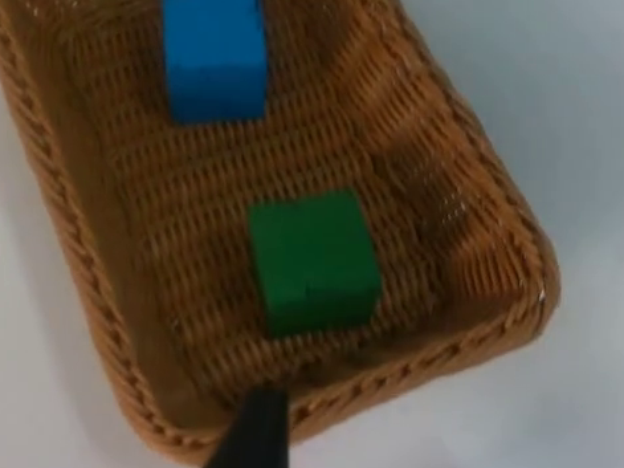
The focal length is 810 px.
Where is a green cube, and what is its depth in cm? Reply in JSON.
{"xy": [313, 247], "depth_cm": 35.1}
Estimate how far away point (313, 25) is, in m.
0.462
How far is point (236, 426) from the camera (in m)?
0.099
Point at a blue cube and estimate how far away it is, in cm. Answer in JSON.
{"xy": [216, 52], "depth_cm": 39.3}
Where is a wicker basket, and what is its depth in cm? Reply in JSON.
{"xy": [147, 195], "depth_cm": 41.4}
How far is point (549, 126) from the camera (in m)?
0.464
